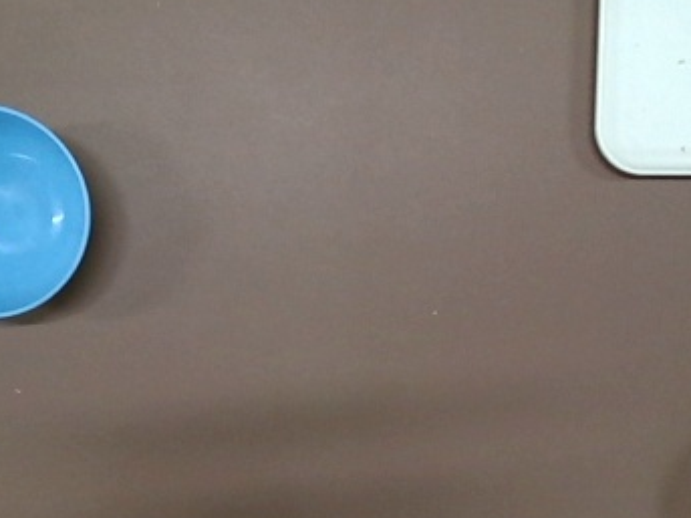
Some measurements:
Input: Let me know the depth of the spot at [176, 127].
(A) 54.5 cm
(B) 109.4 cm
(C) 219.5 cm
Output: (A)
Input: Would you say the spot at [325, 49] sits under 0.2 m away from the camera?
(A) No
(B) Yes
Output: (A)
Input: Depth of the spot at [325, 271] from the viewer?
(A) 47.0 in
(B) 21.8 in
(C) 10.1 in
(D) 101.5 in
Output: (B)
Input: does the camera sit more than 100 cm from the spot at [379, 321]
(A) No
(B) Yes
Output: (A)
